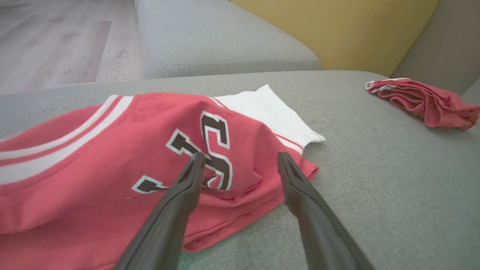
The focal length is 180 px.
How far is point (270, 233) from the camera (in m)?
0.140
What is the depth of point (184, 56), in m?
0.458
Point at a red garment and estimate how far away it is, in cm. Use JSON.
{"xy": [434, 103], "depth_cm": 28.0}
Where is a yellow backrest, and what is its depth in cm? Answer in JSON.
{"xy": [359, 33], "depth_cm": 55.5}
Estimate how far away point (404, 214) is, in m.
0.172
